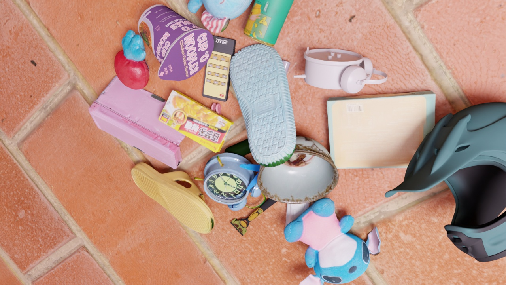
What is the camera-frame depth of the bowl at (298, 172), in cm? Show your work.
Edges: (267, 197), (325, 148)
Real span across the view ~ 15.5 cm
Apparent span = sqrt((325 - 267)**2 + (197 - 148)**2) = 76 px
Focal length ~ 360 px
Depth = focal length * real span / apparent span = 360 * 15.5 / 76 = 73.4 cm
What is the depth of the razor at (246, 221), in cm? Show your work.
Edges: (238, 231), (270, 199)
Real span across the view ~ 10.9 cm
Apparent span = sqrt((270 - 238)**2 + (231 - 199)**2) = 45 px
Depth = focal length * real span / apparent span = 360 * 10.9 / 45 = 87.2 cm
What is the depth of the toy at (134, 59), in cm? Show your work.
Edges: (128, 30), (140, 89)
Real span across the view ~ 13.3 cm
Apparent span = sqrt((140 - 128)**2 + (89 - 30)**2) = 60 px
Depth = focal length * real span / apparent span = 360 * 13.3 / 60 = 79.8 cm
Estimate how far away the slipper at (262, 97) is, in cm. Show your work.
Edges: (249, 45), (282, 163)
Real span across the view ~ 23.8 cm
Apparent span = sqrt((282 - 249)**2 + (163 - 45)**2) = 123 px
Depth = focal length * real span / apparent span = 360 * 23.8 / 123 = 69.7 cm
